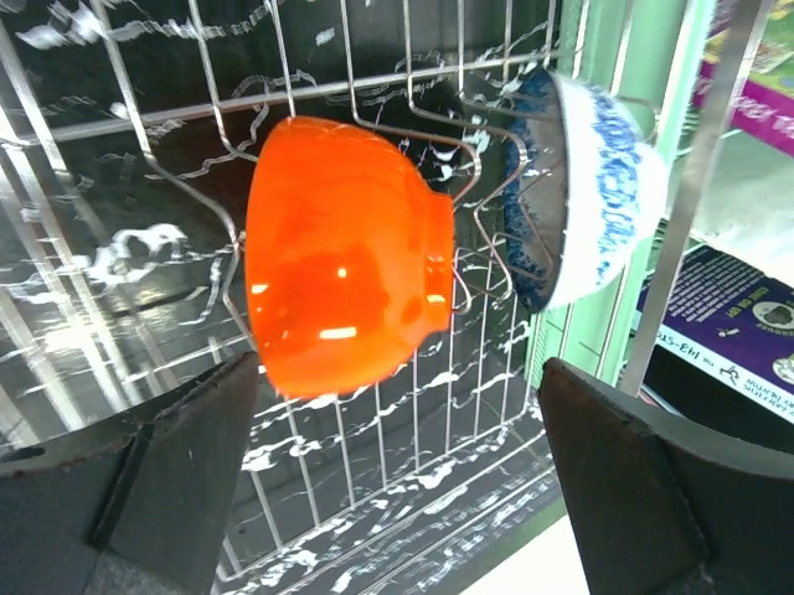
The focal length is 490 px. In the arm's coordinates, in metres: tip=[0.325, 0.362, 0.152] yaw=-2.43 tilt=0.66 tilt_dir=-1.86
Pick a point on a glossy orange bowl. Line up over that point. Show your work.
Glossy orange bowl: at (343, 254)
Spot straight below the gripper: (361, 332)
Gap right in the image ≈ -0.002 m
Gap up in the image ≈ 0.027 m
Image right, in the arm's axes = (cos(yaw), sin(yaw)) = (cos(-2.43), sin(-2.43)) = (-0.757, -0.653)
Image up, in the arm's axes = (-sin(yaw), cos(yaw)) = (0.653, -0.757)
Move = gap right × image right + gap up × image up = -0.002 × (-0.757, -0.653) + 0.027 × (0.653, -0.757) = (0.019, -0.019) m
New position = tip + move = (0.325, 0.362) + (0.019, -0.019) = (0.344, 0.343) m
Distance to move = √(0.019² + (-0.019)²) = 0.027 m
Lined up already (within 0.02 m)? 0.027 ≥ 0.02, so no
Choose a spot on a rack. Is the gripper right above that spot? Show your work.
Rack: at (360, 86)
Spot straight below the gripper: (361, 332)
Gap right in the image ≈ 0.063 m
Gap up in the image ≈ 0.063 m
Image right, in the arm's axes = (cos(yaw), sin(yaw)) = (cos(-2.43), sin(-2.43)) = (-0.757, -0.653)
Image up, in the arm's axes = (-sin(yaw), cos(yaw)) = (0.653, -0.757)
Move = gap right × image right + gap up × image up = 0.063 × (-0.757, -0.653) + 0.063 × (0.653, -0.757) = (-0.007, -0.089) m
New position = tip + move = (0.325, 0.362) + (-0.007, -0.089) = (0.318, 0.273) m
Distance to move = √((-0.007)² + (-0.089)²) = 0.089 m
Lined up (within 0.02 m)? 0.089 ≥ 0.02, so no
